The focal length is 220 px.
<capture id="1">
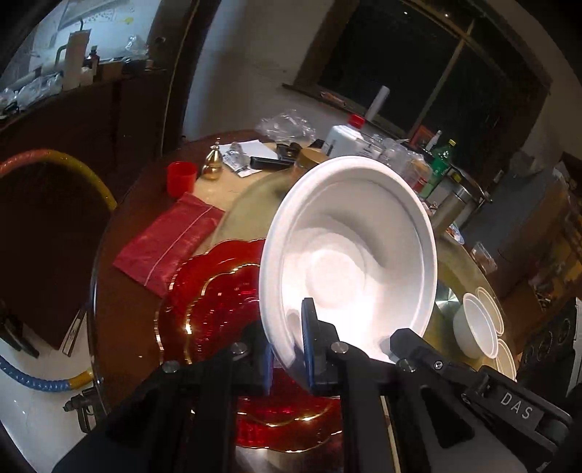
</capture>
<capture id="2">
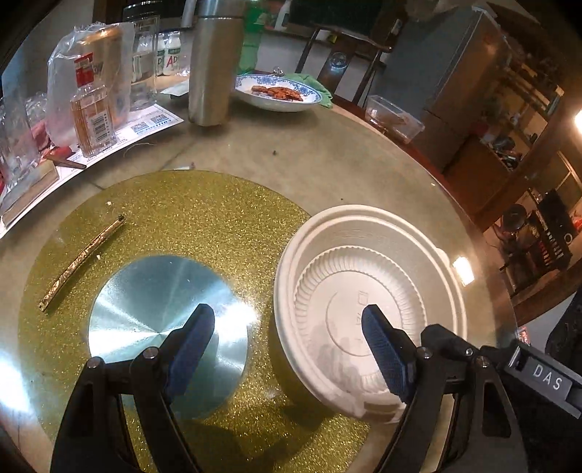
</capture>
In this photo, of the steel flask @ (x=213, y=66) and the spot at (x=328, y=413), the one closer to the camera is the spot at (x=328, y=413).
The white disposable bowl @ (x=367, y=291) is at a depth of 174 mm.
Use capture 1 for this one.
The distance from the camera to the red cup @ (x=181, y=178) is 320 mm.
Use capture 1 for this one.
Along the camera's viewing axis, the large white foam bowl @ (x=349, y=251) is 148 mm out.
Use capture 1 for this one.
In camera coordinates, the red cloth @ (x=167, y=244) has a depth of 257 mm.
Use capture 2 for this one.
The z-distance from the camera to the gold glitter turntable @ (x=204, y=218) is 184 mm.
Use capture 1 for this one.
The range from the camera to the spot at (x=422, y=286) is 136 mm.
